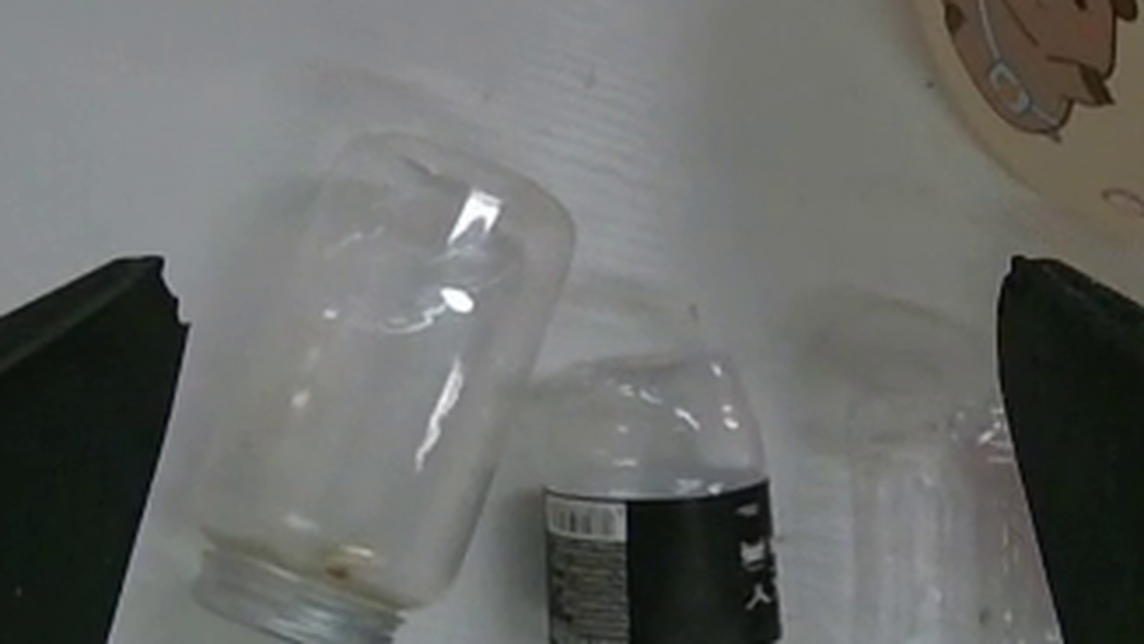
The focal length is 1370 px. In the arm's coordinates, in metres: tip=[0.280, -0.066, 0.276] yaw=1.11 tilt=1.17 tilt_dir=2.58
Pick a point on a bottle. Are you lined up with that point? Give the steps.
Bottle: at (662, 512)
Spot straight below the gripper: (416, 422)
Error right in the picture: about 0.062 m
Error up in the picture: about -0.024 m
Picture right, in the arm's axes = (cos(yaw), sin(yaw)) = (cos(1.11), sin(1.11)) = (0.445, 0.896)
Picture up, in the arm's axes = (-sin(yaw), cos(yaw)) = (-0.896, 0.445)
Move = error right * picture right + error up * picture up = 0.062 * (0.445, 0.896) + (-0.024) * (-0.896, 0.445) = (0.049, 0.045) m
Target = tip + move = (0.280, -0.066) + (0.049, 0.045) = (0.329, -0.021) m
Distance to move = sqrt(0.049^2 + 0.045^2) = 0.067 m
Lined up (within 0.02 m)? 0.067 >= 0.02, so no
